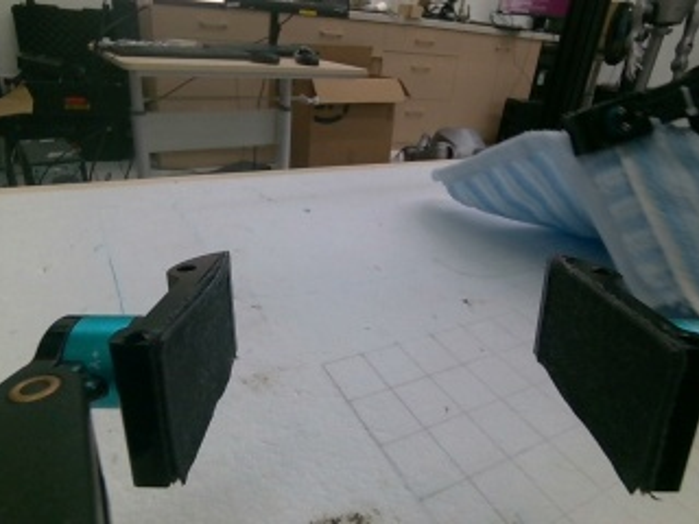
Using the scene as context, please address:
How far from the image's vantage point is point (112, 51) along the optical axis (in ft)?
4.881

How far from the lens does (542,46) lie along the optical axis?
3039mm

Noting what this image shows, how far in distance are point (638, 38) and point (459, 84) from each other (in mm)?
1325

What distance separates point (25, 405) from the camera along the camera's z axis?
57mm

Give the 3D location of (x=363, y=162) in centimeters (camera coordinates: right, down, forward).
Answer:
(7.4, -52.1, 248.1)

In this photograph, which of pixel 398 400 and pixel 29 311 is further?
pixel 29 311

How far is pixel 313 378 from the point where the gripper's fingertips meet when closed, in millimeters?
93

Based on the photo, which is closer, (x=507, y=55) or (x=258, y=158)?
(x=258, y=158)

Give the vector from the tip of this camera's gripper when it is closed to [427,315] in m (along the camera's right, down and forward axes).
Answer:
(0.032, 0.021, 0.134)

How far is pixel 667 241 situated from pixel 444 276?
11.4cm

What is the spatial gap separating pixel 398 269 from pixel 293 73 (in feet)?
4.899

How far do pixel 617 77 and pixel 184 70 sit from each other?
10.645ft

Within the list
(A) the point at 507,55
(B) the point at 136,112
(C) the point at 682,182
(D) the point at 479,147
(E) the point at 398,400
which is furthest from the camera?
(A) the point at 507,55

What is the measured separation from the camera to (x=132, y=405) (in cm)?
6.6

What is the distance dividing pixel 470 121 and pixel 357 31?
3.280ft

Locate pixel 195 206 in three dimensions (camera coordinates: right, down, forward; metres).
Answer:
(-0.116, -0.042, 0.353)

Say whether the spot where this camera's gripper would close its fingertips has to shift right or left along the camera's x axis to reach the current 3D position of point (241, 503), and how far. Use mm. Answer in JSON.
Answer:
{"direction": "left", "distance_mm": 40}

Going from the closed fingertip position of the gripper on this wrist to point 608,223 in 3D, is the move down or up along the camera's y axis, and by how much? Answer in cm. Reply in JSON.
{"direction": "up", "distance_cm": 2.7}

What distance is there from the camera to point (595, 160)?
26.0 cm

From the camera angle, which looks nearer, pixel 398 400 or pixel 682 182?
pixel 398 400

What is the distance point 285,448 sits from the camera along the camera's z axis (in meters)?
0.159

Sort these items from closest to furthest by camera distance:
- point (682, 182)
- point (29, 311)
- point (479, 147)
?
point (29, 311), point (682, 182), point (479, 147)

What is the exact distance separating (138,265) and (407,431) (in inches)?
6.96

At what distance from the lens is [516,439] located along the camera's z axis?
6.84 inches

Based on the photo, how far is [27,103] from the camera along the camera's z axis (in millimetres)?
2060

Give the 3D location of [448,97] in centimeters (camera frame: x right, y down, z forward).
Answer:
(59.9, -99.6, 285.9)

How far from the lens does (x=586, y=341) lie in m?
0.088
